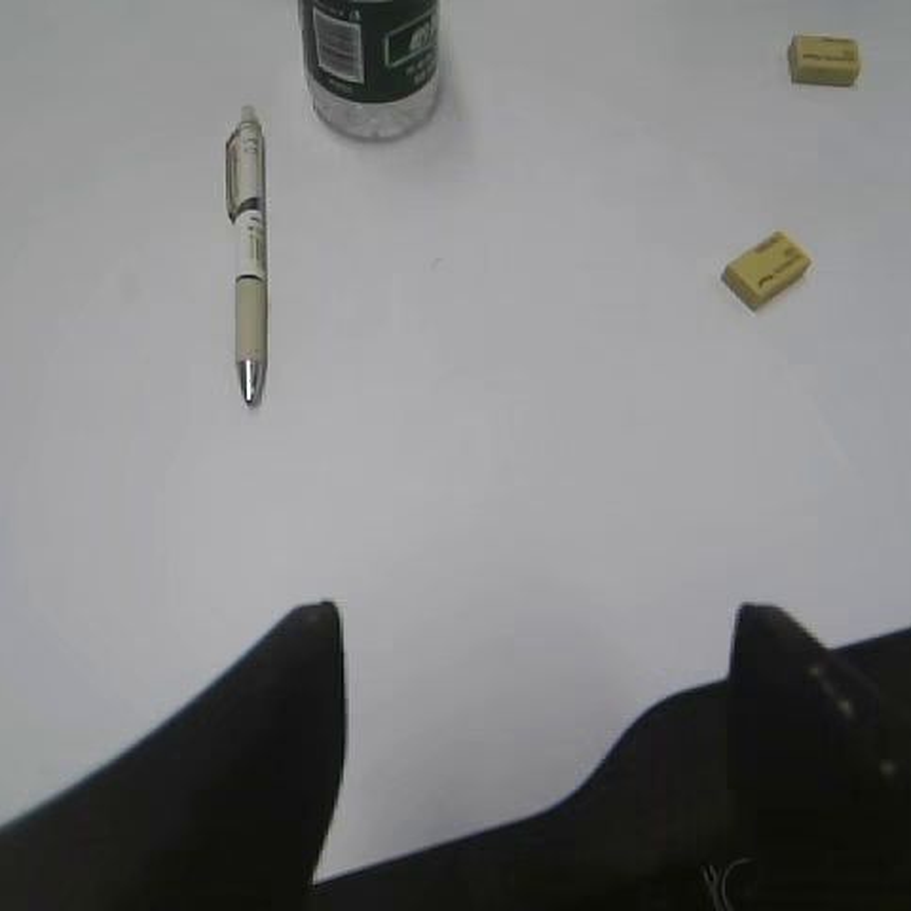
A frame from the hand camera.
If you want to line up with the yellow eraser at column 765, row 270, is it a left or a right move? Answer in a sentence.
With respect to the fingers, the yellow eraser at column 765, row 270 is located on the right.

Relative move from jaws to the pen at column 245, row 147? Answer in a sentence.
Seen from the gripper's frame, the fingertips reach the pen at column 245, row 147 by moving 12.2 centimetres to the left, 4.1 centimetres up and 32.4 centimetres forward.

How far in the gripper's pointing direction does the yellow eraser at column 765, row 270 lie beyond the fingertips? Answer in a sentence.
The forward offset of the yellow eraser at column 765, row 270 from the gripper's fingertips along the gripper's pointing direction is 30.1 centimetres.

